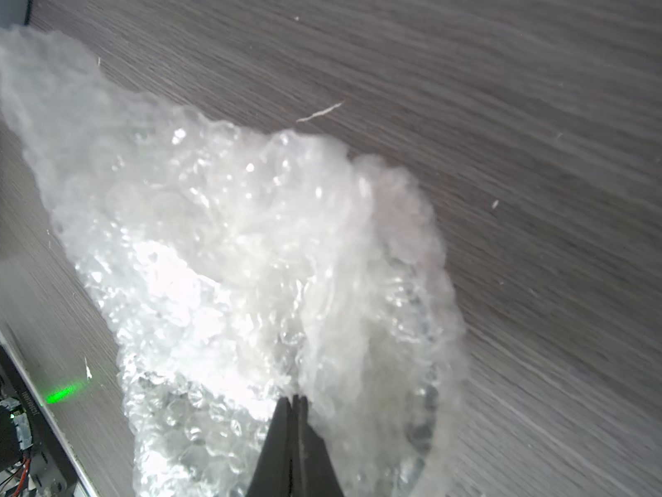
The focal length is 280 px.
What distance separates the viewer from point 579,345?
107 mm

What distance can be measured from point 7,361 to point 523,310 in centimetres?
50.8

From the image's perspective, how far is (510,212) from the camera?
0.362ft

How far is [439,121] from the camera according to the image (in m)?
0.115

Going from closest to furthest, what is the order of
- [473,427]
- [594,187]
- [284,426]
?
[284,426], [594,187], [473,427]

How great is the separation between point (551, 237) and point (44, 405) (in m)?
0.467

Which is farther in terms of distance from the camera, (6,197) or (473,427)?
(6,197)

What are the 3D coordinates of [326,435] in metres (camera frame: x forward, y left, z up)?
(0.077, 0.002, -0.048)

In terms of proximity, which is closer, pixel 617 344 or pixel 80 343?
pixel 617 344

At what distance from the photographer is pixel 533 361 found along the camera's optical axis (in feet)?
0.369

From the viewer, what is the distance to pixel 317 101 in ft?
0.428

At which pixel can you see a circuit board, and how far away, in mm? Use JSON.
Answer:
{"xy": [24, 399], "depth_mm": 278}

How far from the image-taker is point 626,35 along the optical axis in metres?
0.096

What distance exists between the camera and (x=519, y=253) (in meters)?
0.111

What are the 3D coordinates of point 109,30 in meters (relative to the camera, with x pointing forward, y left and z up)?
(0.171, 0.149, 0.137)

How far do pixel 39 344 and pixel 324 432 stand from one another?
14.77 inches

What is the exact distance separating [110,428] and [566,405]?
1.057 feet

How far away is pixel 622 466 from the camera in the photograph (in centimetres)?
10.6
